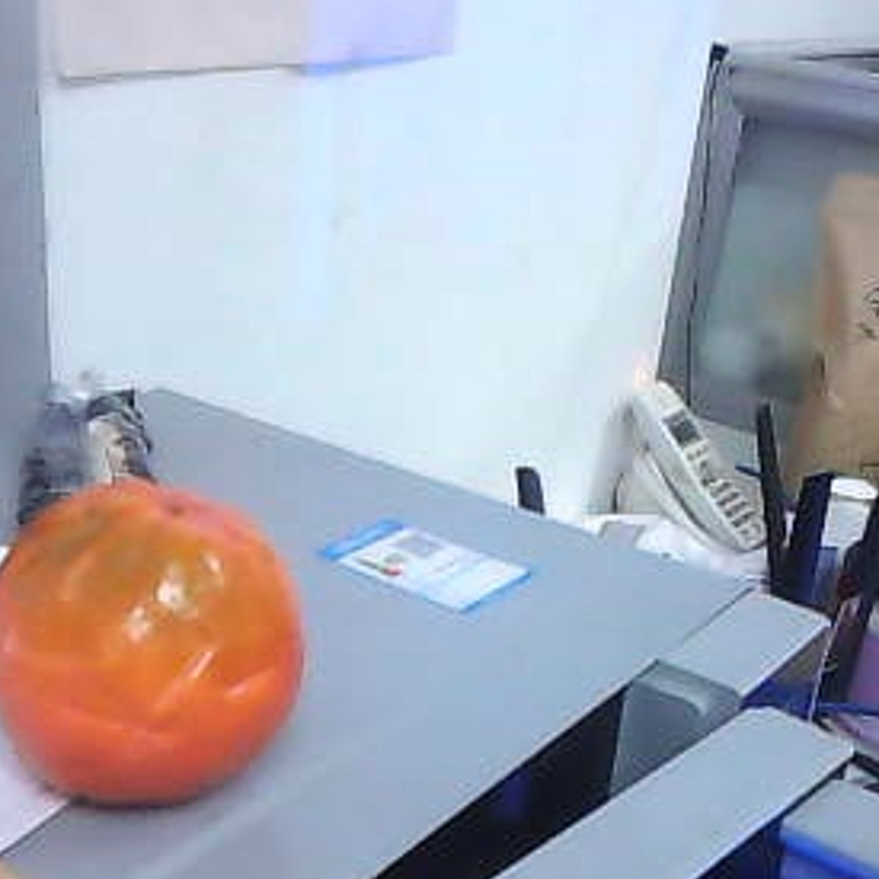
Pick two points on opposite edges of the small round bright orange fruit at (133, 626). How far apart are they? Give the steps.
True size ≈ 7.2 cm
Opposite edges: (70, 501), (212, 784)
Apparent size = √((212 - 70)² + (784 - 501)²) = 317 px
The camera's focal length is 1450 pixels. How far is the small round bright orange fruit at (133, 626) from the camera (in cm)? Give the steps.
Depth = focal length · true size / apparent size = 1450 · 7.2 / 317 = 32.9 cm
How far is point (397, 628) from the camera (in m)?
0.448
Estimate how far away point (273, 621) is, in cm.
33.5
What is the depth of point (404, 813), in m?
0.361
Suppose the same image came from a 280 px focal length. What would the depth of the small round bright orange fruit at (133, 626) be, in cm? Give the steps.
Depth = focal length · true size / apparent size = 280 · 7.2 / 317 = 6.4 cm
